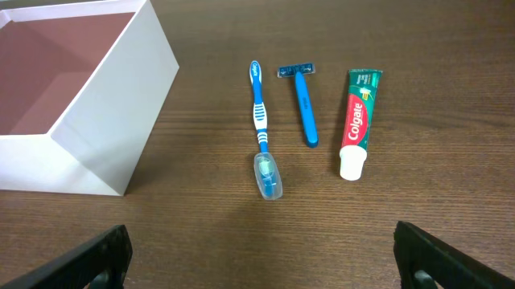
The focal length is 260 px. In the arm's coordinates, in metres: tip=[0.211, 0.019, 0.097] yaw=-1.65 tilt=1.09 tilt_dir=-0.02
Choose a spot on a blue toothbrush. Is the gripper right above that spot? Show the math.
Blue toothbrush: at (265, 167)
Going straight down, the gripper lands at: (275, 287)
Offset right in the picture ~ -0.003 m
Offset up in the picture ~ 0.084 m
Picture right, in the arm's axes = (cos(yaw), sin(yaw)) = (cos(-1.65), sin(-1.65)) = (-0.079, -0.997)
Picture up, in the arm's axes = (-sin(yaw), cos(yaw)) = (0.997, -0.079)
Move = offset right * picture right + offset up * picture up = -0.003 * (-0.079, -0.997) + 0.084 * (0.997, -0.079) = (0.084, -0.004) m
New position = tip + move = (0.211, 0.019) + (0.084, -0.004) = (0.295, 0.015) m
Length of the move = sqrt(0.084**2 + (-0.004)**2) = 0.084 m
Lined up (within 0.02 m)? 0.084 >= 0.02, so no
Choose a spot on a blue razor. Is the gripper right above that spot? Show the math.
Blue razor: at (295, 71)
Going straight down, the gripper lands at: (275, 287)
Offset right in the picture ~ 0.034 m
Offset up in the picture ~ 0.218 m
Picture right, in the arm's axes = (cos(yaw), sin(yaw)) = (cos(-1.65), sin(-1.65)) = (-0.079, -0.997)
Picture up, in the arm's axes = (-sin(yaw), cos(yaw)) = (0.997, -0.079)
Move = offset right * picture right + offset up * picture up = 0.034 * (-0.079, -0.997) + 0.218 * (0.997, -0.079) = (0.215, -0.051) m
New position = tip + move = (0.211, 0.019) + (0.215, -0.051) = (0.426, -0.032) m
Length of the move = sqrt(0.215**2 + (-0.051)**2) = 0.221 m
Lined up (within 0.02 m)? 0.221 >= 0.02, so no
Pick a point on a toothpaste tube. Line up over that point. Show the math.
Toothpaste tube: at (364, 77)
Going straight down, the gripper lands at: (275, 287)
Offset right in the picture ~ 0.103 m
Offset up in the picture ~ 0.194 m
Picture right, in the arm's axes = (cos(yaw), sin(yaw)) = (cos(-1.65), sin(-1.65)) = (-0.079, -0.997)
Picture up, in the arm's axes = (-sin(yaw), cos(yaw)) = (0.997, -0.079)
Move = offset right * picture right + offset up * picture up = 0.103 * (-0.079, -0.997) + 0.194 * (0.997, -0.079) = (0.185, -0.118) m
New position = tip + move = (0.211, 0.019) + (0.185, -0.118) = (0.396, -0.099) m
Length of the move = sqrt(0.185**2 + (-0.118)**2) = 0.219 m
Lined up to begin with (within 0.02 m)? 0.219 >= 0.02, so no
